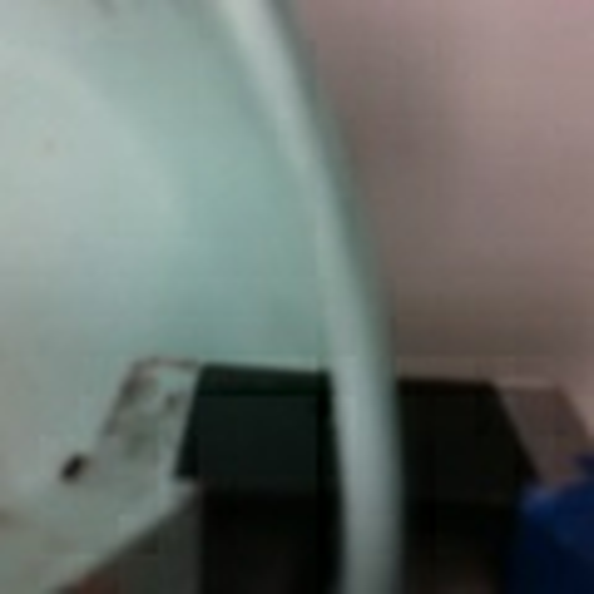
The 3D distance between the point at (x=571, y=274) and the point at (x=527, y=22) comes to 4.6 cm.
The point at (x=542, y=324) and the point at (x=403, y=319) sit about 2.7 cm from each other.
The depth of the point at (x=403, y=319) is 14.3 cm.
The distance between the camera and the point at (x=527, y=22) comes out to 13.6 cm.
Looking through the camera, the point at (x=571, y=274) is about 14.3 cm away.
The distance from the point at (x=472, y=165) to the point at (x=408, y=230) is 1.7 cm.
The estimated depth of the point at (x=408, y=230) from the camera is 13.9 cm.
